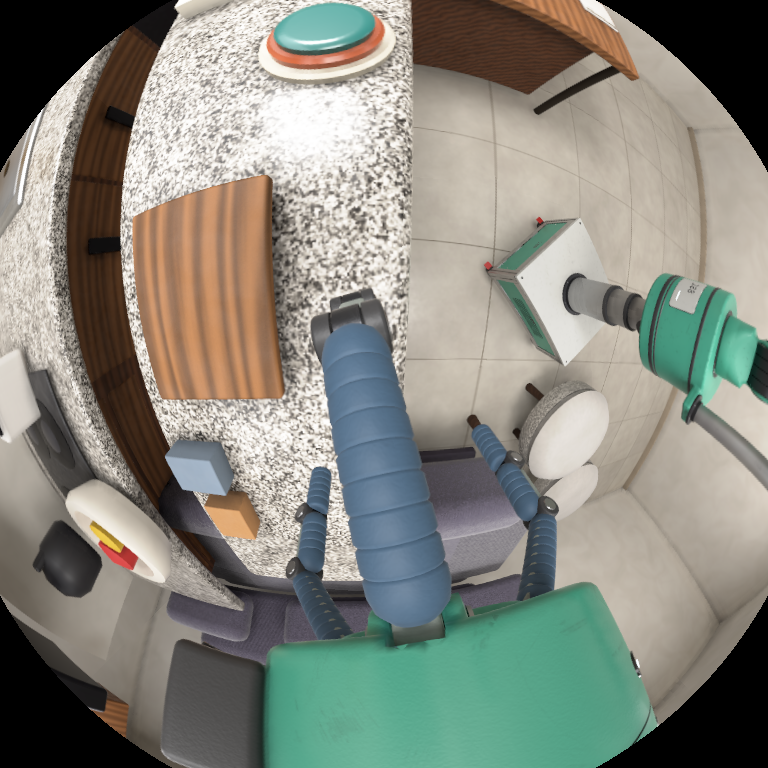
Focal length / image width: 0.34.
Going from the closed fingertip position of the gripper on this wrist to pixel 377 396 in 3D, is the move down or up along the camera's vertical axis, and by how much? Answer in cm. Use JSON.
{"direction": "up", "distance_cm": 1.9}

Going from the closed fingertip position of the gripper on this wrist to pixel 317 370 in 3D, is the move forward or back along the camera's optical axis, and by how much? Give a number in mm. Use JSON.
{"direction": "forward", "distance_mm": 160}

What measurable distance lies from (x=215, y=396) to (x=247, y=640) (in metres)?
1.667

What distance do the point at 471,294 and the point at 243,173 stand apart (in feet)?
3.907

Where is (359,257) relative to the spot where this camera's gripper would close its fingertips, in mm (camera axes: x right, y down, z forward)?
(-32, -166, 104)

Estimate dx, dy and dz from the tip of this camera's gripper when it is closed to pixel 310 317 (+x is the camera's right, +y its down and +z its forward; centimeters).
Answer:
(-9.2, -10.1, 12.9)

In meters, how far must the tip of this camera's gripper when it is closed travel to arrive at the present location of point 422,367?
1.217

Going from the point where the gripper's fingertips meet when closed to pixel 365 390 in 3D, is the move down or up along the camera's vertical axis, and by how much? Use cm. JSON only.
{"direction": "up", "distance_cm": 2.0}

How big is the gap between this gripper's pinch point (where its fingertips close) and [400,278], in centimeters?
19.1

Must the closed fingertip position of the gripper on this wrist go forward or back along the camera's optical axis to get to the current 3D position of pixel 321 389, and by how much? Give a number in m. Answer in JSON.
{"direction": "forward", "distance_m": 0.172}

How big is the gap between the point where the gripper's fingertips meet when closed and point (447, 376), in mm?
1281

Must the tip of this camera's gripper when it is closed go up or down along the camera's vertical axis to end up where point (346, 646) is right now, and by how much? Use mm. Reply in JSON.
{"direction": "down", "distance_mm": 23}

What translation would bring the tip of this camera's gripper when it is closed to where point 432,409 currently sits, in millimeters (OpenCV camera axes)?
(274, 125, 1318)

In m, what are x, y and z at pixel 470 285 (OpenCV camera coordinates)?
(0.428, -0.487, 1.199)

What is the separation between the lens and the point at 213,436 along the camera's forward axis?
0.365 m

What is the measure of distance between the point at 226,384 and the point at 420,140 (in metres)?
1.322

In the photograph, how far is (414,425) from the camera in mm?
1530

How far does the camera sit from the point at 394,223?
26.5cm

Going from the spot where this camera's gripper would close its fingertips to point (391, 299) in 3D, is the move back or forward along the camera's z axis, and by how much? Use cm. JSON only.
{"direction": "forward", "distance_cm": 13.0}

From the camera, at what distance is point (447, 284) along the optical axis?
1.190 metres
